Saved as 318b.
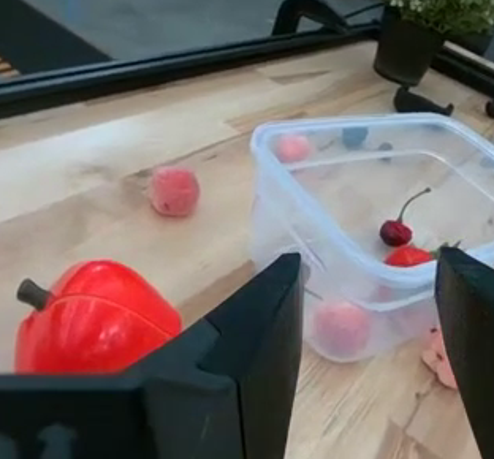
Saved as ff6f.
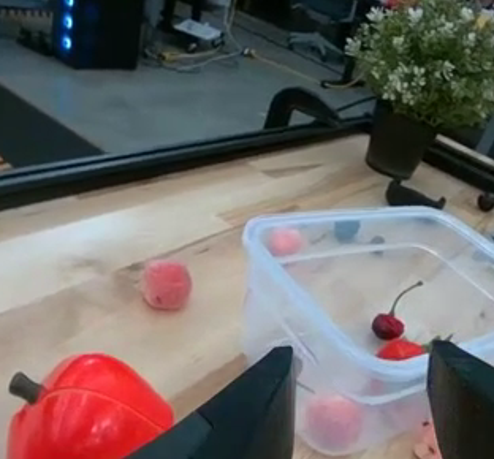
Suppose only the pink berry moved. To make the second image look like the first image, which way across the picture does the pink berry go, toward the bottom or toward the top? Toward the top
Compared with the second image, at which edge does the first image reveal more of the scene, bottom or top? Bottom
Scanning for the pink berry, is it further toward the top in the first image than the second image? Yes
